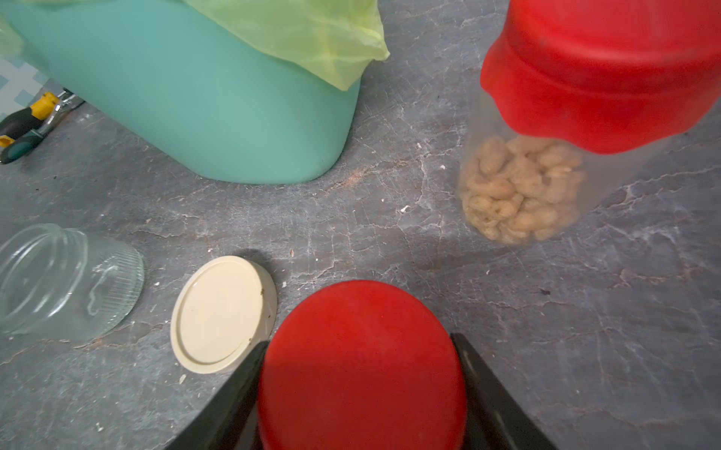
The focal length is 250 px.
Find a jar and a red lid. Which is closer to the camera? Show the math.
Jar: at (71, 275), depth: about 19.1 cm
Red lid: at (361, 375), depth: about 7.5 cm
Depths: 7.5 < 19.1
Closer: red lid
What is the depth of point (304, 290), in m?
0.20
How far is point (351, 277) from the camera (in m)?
0.20
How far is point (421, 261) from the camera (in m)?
0.19
